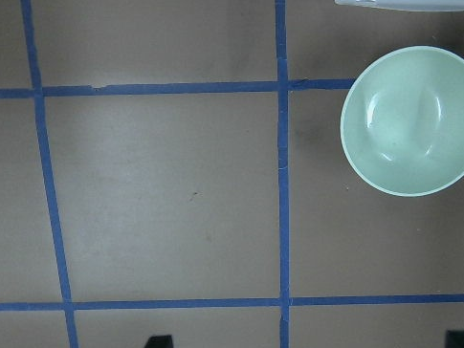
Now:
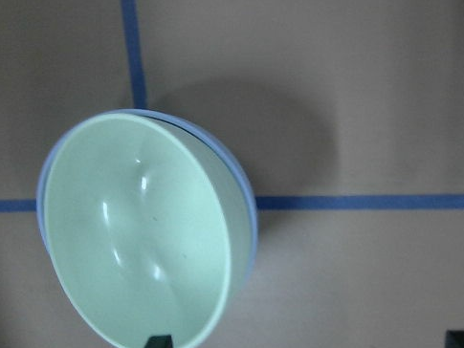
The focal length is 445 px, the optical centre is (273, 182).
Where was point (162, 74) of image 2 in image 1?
out of view
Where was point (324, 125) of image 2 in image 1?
[154, 36]
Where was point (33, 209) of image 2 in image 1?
out of view
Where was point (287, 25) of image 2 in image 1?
out of view
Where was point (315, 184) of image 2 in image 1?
[150, 76]
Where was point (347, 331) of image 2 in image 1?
[177, 181]
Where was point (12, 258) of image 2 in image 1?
out of view
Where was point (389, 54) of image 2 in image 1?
out of view
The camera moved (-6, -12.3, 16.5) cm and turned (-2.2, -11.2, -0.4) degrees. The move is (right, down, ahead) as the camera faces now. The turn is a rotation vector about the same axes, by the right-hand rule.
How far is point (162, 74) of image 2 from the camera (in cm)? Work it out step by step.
In image 1: out of view, so can't triangulate
Depth by eye ≈ 28.4 cm
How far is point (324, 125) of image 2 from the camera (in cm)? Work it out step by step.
In image 1: (154, 36)
Lens distortion: small
Without the rotation = (154, 36) rotated by (2.2, 11.2, 0.4) degrees = (244, 21)
Shift in y = 21 - 125 = -104 px
Pixels from centre = 21 - 182 = -161 px
Depth = (focal length × move down - pixels from centre × move ahead) / shift = (445 × (-12.3) - (-161) × 16.5) / (-104) = (-5473.5 - (-2656.5)) / (-104) = -2817 / (-104) = 27.1 cm
